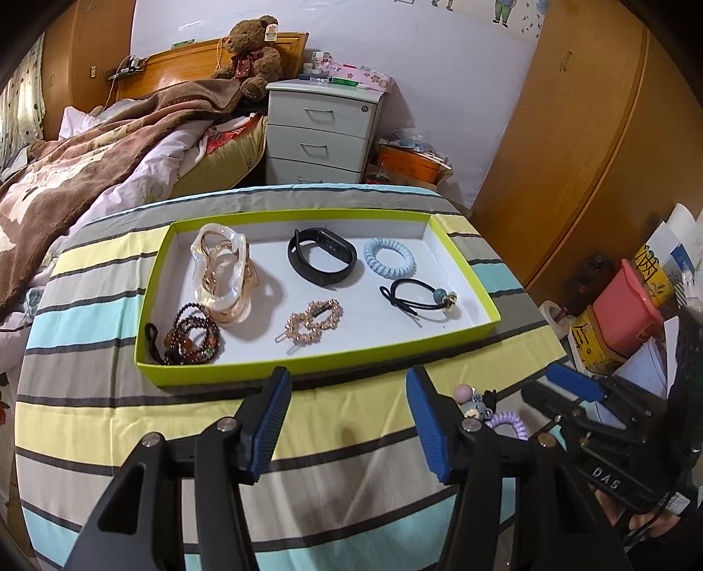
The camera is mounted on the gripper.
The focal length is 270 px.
From the camera, how far is the spot at pixel 331,213?

The depth is 25.8 cm.

At what distance from the camera does the spot at pixel 492,199 appear?

Its depth is about 106.4 cm.

Give an estimate of the distance between the spot at pixel 492,199 and the spot at pixel 331,213.

Roughly 113.4 cm in a straight line.

Please report the distance between the lens and the spot at pixel 340,313.

The depth is 21.6 cm.

Does the camera see the spot at pixel 426,140 from a shorter distance than the spot at pixel 304,203? Yes or no?

no

The spot at pixel 126,331 vs the spot at pixel 364,75: is the first one nearer the camera? Yes or no?

yes

need distance the spot at pixel 426,140 to the spot at pixel 364,75

45.1 cm

